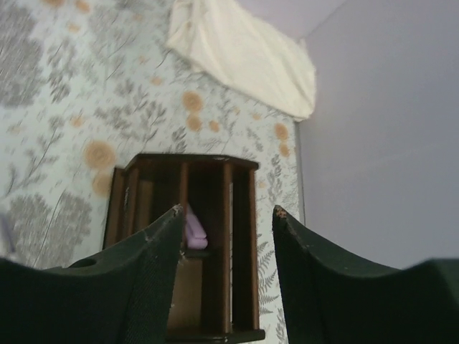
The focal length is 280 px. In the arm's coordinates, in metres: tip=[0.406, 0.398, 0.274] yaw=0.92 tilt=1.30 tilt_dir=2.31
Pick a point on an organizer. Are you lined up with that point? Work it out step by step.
Organizer: at (214, 307)
Where the gripper would land, going straight down: (112, 252)
Offset right in the picture ≈ 0.080 m
Offset up in the picture ≈ -0.057 m
Picture right, in the arm's axes = (cos(yaw), sin(yaw)) = (cos(0.92), sin(0.92)) = (0.606, 0.796)
Picture up, in the arm's axes = (-sin(yaw), cos(yaw)) = (-0.796, 0.606)
Move = offset right × picture right + offset up × picture up = 0.080 × (0.606, 0.796) + (-0.057) × (-0.796, 0.606) = (0.094, 0.029) m
Target = tip + move = (0.406, 0.398) + (0.094, 0.029) = (0.500, 0.427) m
Distance to move = √(0.094² + 0.029²) = 0.098 m
Lined up (within 0.02 m)? 0.098 ≥ 0.02, so no
